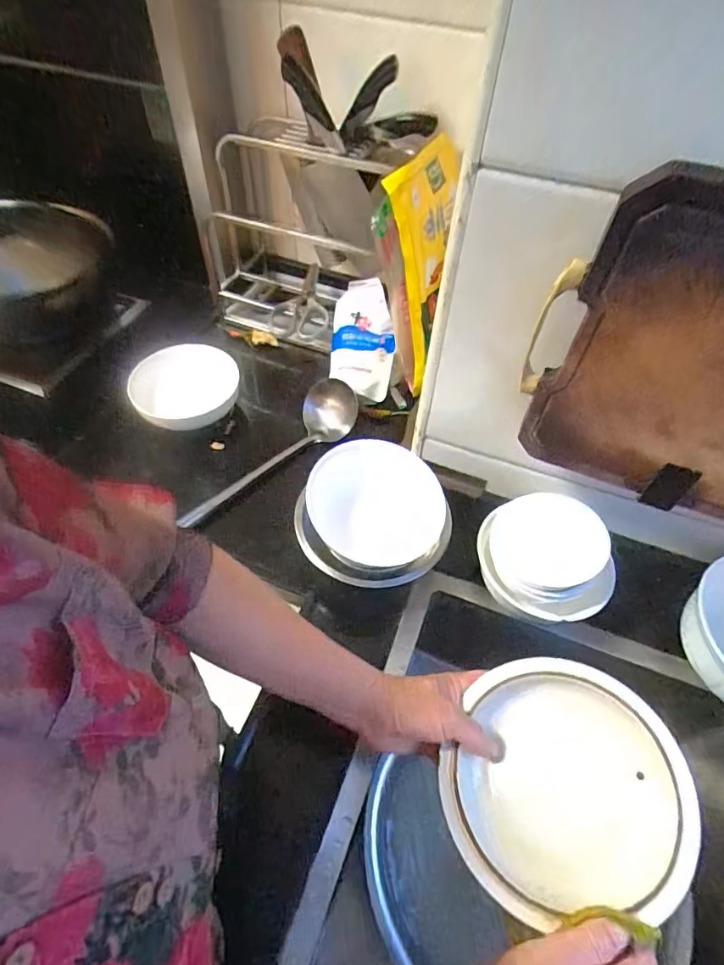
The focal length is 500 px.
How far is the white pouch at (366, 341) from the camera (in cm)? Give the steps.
Edge pixels: (371, 278), (363, 404)
Physical size: about 19.1 cm
Apparent size = sqrt((371 - 363)^2 + (404 - 278)^2) = 126 px
Depth = focal length * physical size / apparent size = 500 * 19.1 / 126 = 75.8 cm
